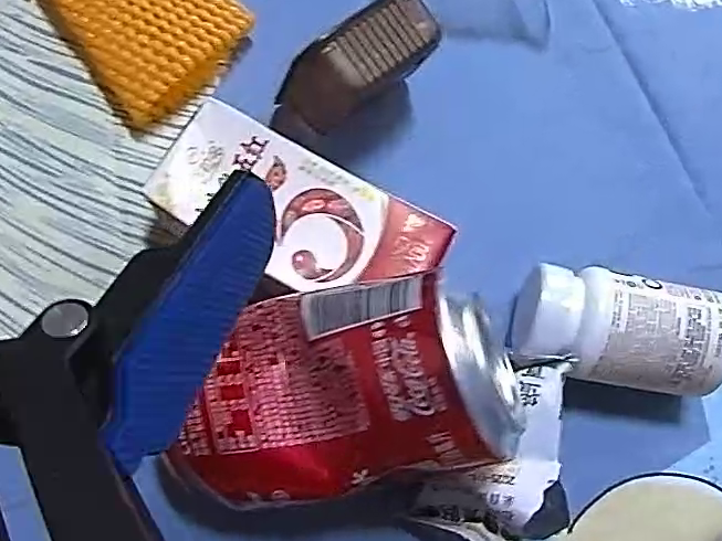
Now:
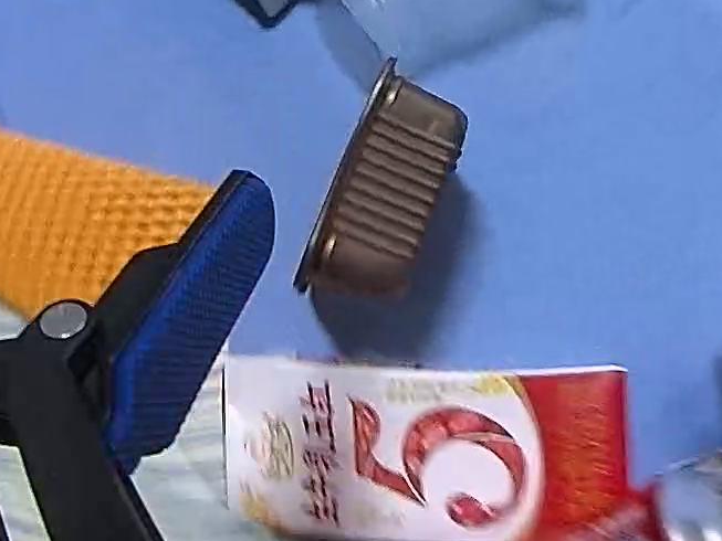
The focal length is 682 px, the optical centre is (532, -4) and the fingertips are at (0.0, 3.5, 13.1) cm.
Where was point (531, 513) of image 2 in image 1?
[345, 286]
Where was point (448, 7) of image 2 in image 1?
out of view
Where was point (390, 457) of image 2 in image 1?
[278, 204]
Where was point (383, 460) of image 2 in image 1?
[273, 203]
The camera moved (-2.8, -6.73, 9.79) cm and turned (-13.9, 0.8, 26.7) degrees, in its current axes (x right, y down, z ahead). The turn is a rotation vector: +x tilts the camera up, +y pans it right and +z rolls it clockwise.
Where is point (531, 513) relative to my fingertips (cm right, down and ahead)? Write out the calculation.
Same point in image 1: (345, 286)
Lens distortion: too large to triangulate
Depth ≈ 13.9 cm
Right of the camera ≈ 0.0 cm
Down from the camera ≈ 13.4 cm
Offset = (right, down, depth) − fingertips = (0.0, 13.4, 13.9) − (0.0, 3.5, 13.1) = (0.0, 9.9, 0.8) cm
Would the fingertips close on that exact spot? no
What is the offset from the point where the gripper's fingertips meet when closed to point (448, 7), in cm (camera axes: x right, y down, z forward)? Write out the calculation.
Same point in image 1: out of view, so can't triangulate
Depth ≈ 25.8 cm
Right of the camera = (x − centre x) × depth / focal length = (448 − 532) × 25.8 / 682 = -3.2 cm
Down from the camera = (y − centre y) × depth / focal length = (7 − (-4)) × 25.8 / 682 = 0.4 cm
Offset = (right, down, depth) − fingertips = (-3.2, 0.4, 25.8) − (0.0, 3.5, 13.1) = (-3.2, -3.1, 12.7) cm
Would the fingertips close on that exact spot? no
